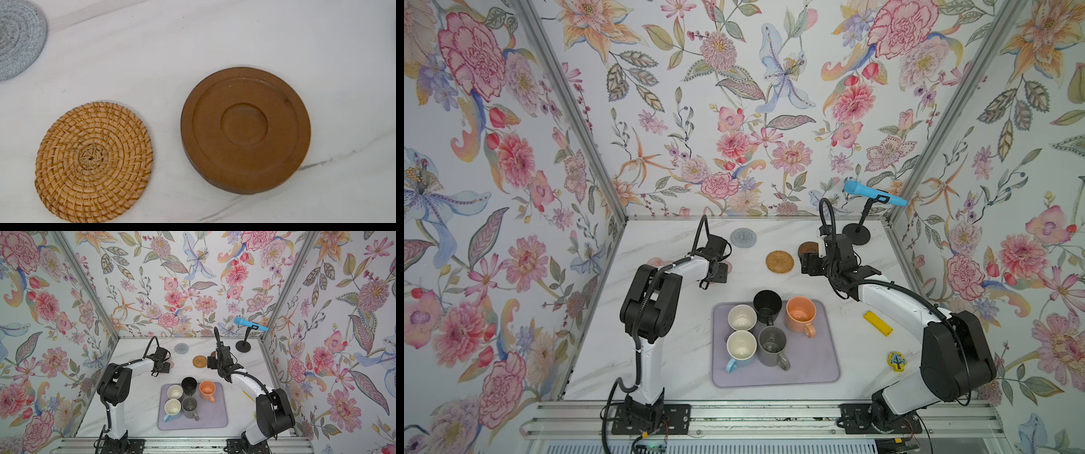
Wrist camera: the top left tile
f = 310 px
What gripper opening do I need for the dark brown disc near (244, 131)?
a: 63 millimetres
b: 37 millimetres
c: 108 millimetres
c
What's the camera's distance to the dark brown disc near (244, 131)?
a: 124 millimetres
b: 58 millimetres
c: 268 millimetres
c
